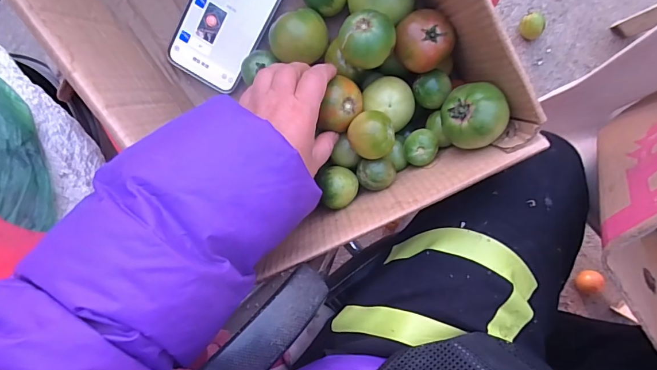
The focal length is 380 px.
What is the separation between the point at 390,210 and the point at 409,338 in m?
0.12

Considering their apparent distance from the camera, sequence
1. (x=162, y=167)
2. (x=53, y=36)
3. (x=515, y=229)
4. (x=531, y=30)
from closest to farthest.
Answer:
(x=162, y=167), (x=53, y=36), (x=515, y=229), (x=531, y=30)

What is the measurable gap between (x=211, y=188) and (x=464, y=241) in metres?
0.24

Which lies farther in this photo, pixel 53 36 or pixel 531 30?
pixel 531 30

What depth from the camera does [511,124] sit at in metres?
0.35

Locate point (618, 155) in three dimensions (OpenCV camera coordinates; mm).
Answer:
(264, -27, 349)

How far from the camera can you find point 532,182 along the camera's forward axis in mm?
384

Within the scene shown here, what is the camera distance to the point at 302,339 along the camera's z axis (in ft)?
1.40

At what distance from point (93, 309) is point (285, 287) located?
132 millimetres

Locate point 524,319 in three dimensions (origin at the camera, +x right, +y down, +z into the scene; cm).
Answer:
(18.2, 12.5, 35.2)

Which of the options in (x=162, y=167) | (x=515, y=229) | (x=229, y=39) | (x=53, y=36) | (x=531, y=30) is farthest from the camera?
(x=531, y=30)

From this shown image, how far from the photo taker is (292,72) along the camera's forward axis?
326mm

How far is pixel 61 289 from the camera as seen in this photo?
233mm

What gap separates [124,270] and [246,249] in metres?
0.08

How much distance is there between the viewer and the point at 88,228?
24.7cm

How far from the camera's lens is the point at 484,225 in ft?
1.22

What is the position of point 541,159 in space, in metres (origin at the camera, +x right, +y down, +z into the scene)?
(0.223, -0.026, 0.400)

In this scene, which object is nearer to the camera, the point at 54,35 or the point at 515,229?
the point at 54,35

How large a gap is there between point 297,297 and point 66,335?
0.502ft

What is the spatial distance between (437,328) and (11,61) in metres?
0.65

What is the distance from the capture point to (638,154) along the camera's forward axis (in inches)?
12.66

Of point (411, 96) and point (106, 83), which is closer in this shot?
point (106, 83)

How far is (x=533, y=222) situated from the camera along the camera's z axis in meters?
0.37
